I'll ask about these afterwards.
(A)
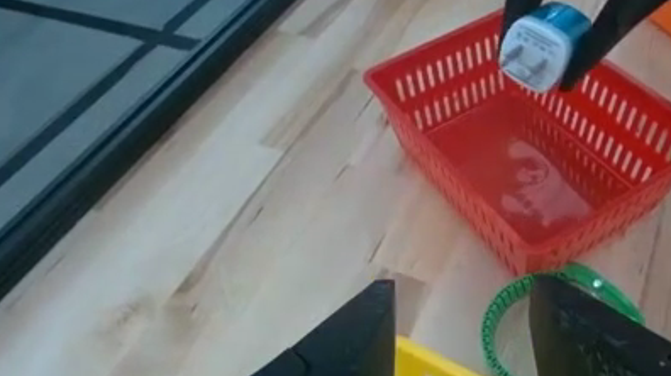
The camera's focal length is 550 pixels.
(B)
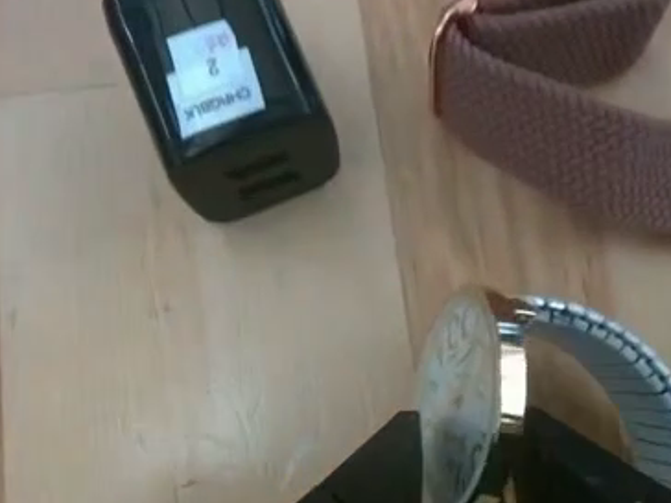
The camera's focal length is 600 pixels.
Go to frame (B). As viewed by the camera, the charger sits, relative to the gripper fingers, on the left.
